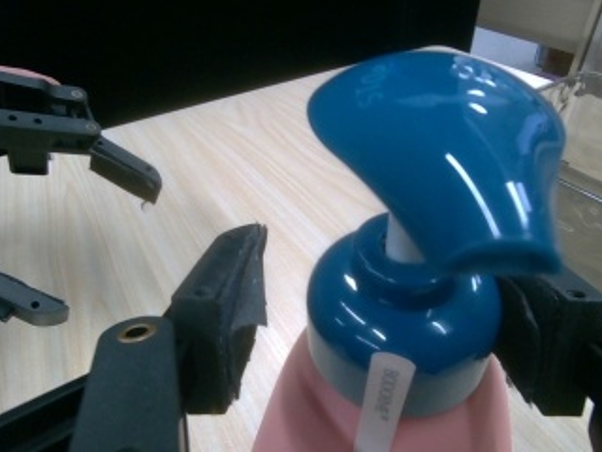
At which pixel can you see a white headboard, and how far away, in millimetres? No white headboard in view, so I can't say.
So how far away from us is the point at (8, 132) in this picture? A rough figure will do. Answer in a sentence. The estimated depth of the point at (8, 132) from the camera is 209 mm.
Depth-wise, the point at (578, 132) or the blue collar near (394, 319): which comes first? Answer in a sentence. Of the point at (578, 132) and the blue collar near (394, 319), the one in front from the camera's view is the blue collar near (394, 319).
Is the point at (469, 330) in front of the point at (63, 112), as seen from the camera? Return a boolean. true
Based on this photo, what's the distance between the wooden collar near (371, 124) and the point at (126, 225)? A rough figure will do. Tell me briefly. There isn't a wooden collar in this view.
